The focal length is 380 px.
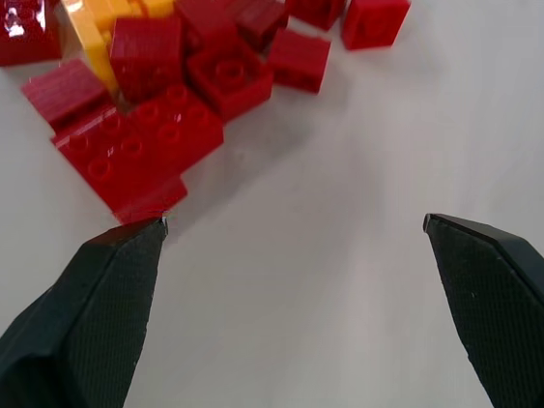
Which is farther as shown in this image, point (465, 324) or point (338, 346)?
point (338, 346)

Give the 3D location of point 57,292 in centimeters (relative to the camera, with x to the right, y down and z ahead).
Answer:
(-3.6, 1.5, 6.4)

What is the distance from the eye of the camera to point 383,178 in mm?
186

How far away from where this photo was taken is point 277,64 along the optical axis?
0.192 meters

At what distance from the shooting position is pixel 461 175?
0.190m

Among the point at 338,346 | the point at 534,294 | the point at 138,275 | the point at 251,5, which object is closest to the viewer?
the point at 534,294

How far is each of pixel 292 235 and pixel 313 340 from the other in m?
0.045

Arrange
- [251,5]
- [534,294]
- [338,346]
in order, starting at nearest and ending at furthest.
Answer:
1. [534,294]
2. [338,346]
3. [251,5]

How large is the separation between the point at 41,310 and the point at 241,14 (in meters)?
0.183

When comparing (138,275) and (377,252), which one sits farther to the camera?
(377,252)

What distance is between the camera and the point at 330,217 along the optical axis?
0.176 m

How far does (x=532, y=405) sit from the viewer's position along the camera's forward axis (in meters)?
0.063

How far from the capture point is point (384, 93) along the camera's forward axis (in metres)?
0.209

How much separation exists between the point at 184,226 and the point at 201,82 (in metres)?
0.066

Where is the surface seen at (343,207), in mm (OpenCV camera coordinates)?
(34, 2, 179)

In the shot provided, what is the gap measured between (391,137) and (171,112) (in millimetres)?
110

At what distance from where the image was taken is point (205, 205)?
0.174m

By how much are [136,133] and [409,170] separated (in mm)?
129

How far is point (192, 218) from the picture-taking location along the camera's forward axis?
170 mm

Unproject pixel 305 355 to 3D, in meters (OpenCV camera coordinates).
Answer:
(0.013, 0.060, 0.152)

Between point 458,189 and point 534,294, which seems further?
point 458,189

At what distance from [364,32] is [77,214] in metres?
0.176

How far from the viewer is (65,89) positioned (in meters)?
0.163
